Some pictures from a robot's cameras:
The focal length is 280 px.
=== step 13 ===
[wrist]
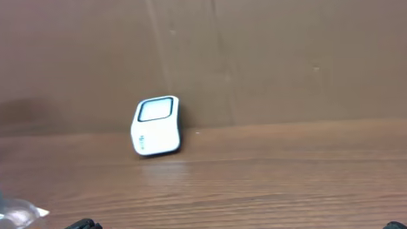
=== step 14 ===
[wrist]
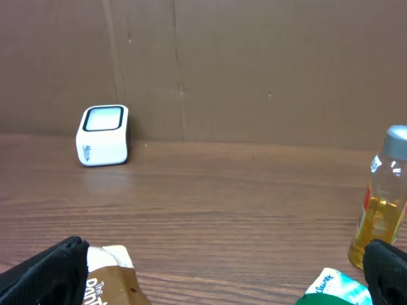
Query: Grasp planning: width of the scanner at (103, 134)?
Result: It measures about 9.3 centimetres.
